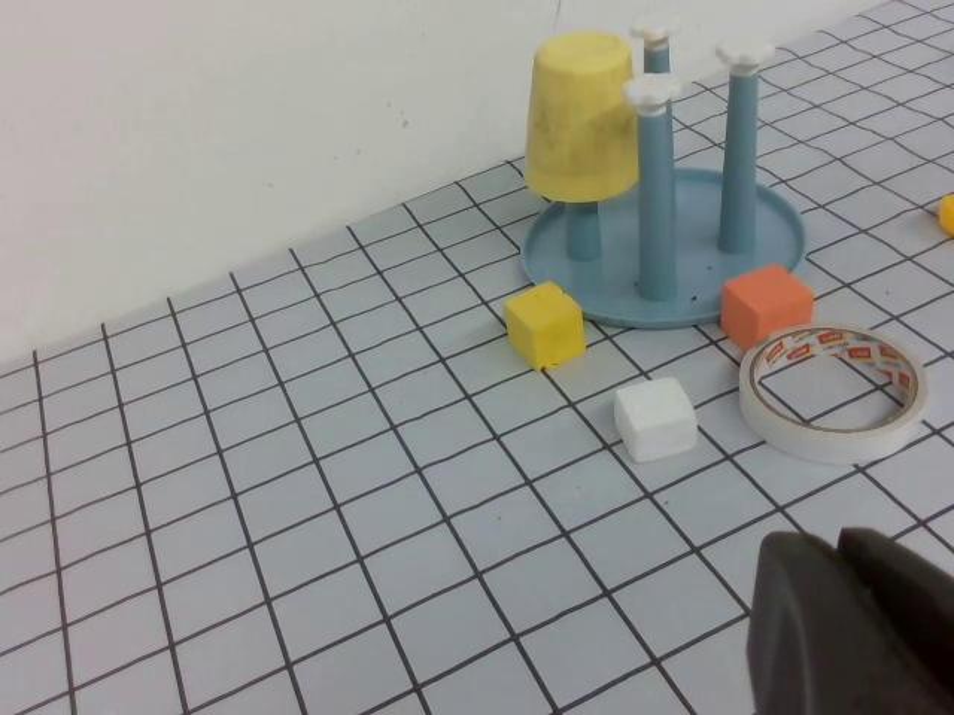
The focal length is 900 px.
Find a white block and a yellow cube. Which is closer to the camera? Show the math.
White block: pixel (653, 413), depth ~ 46.6 cm
Yellow cube: pixel (544, 319), depth ~ 52.8 cm
Compare the depths: 46.6 < 52.8
Closer: white block
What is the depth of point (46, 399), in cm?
60.0
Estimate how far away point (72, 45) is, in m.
0.56
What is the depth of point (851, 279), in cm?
57.6
